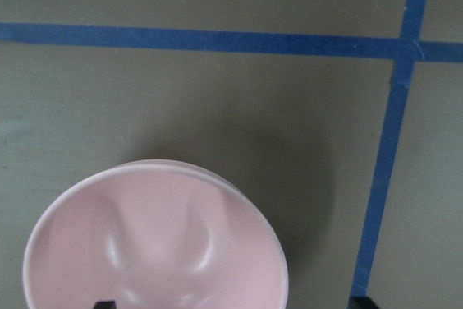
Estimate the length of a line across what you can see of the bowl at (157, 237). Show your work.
True span ≈ 11.6 cm
Opposite edges: (24, 263), (286, 263)
Span in the image = 286 - 24 = 262 px
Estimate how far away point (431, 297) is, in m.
0.234
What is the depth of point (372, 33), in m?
0.188
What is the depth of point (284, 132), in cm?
20.4
